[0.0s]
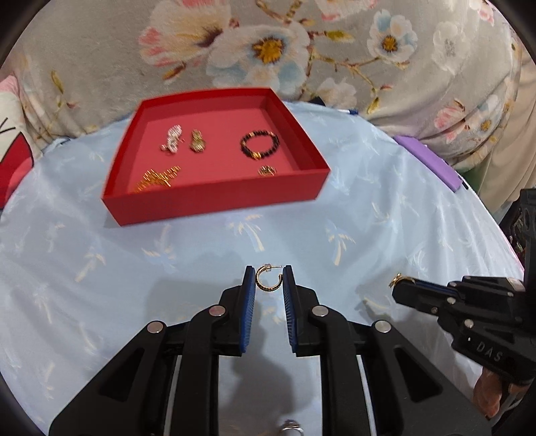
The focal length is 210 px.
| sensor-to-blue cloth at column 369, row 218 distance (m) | 0.247 |
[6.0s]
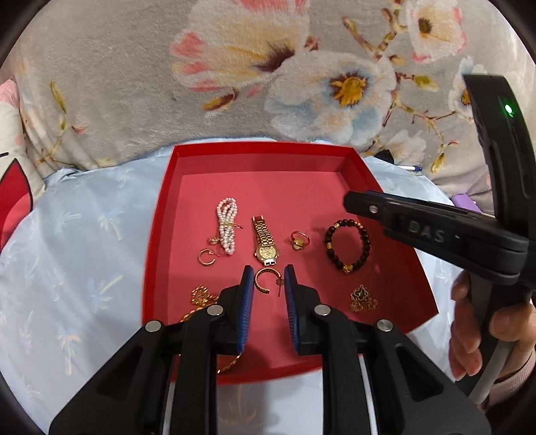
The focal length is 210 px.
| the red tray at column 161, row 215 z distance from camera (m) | 0.172 |
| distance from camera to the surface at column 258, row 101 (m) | 0.274 |
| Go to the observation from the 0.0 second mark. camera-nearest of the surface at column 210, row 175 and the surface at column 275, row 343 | surface at column 275, row 343 |
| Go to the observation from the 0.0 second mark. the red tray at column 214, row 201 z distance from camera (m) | 0.202 |
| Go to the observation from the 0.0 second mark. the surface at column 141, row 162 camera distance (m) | 0.248 |
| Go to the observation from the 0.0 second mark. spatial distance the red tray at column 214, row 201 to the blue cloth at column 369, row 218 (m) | 0.191 |
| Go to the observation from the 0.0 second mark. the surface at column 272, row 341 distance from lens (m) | 0.137 |
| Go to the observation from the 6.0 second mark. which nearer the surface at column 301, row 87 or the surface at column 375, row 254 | surface at column 375, row 254 |
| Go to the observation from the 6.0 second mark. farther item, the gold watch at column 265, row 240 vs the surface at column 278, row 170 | surface at column 278, row 170 |
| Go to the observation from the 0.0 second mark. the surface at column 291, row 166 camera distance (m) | 0.282 |
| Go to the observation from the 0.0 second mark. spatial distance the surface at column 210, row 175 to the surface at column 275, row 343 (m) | 0.204 |
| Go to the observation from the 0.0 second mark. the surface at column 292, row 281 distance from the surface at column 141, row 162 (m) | 0.267 |
